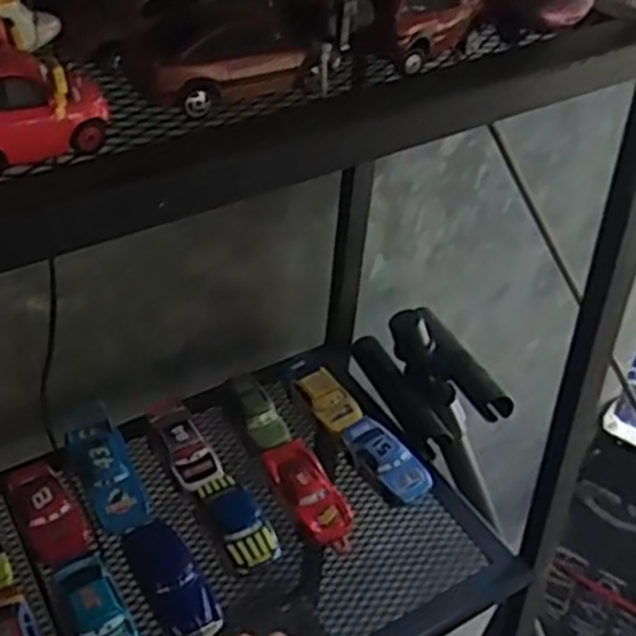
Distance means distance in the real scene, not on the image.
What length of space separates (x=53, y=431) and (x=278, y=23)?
421 mm

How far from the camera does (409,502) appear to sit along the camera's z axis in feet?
1.84

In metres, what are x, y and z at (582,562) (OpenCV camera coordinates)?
(0.390, 0.360, 1.207)

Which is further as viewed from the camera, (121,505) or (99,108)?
(121,505)

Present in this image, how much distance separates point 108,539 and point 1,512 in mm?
79

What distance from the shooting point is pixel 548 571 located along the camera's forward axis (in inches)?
48.44

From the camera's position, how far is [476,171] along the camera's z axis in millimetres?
690

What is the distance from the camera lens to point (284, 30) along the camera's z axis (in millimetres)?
263

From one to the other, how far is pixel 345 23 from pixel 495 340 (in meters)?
0.68

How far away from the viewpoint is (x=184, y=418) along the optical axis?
58.0 centimetres

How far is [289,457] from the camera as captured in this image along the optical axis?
0.58 m

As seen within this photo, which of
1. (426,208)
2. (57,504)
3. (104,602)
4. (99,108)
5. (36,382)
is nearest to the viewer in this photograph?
(99,108)

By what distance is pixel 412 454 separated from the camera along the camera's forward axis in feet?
1.88

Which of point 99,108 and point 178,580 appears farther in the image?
point 178,580

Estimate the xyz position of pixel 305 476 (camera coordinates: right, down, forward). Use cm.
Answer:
(-0.8, 10.8, 55.3)

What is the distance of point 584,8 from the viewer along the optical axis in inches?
11.96

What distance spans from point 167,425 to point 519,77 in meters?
0.36

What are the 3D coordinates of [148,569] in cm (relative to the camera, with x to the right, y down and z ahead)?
(-10.6, 15.8, 50.7)

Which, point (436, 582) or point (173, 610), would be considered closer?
point (173, 610)

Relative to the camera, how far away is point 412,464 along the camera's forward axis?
568 millimetres

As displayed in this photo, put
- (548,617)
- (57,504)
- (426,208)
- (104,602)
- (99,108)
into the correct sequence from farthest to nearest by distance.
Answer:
(548,617) → (426,208) → (57,504) → (104,602) → (99,108)

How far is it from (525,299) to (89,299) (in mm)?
478

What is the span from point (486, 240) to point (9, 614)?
1.662 feet
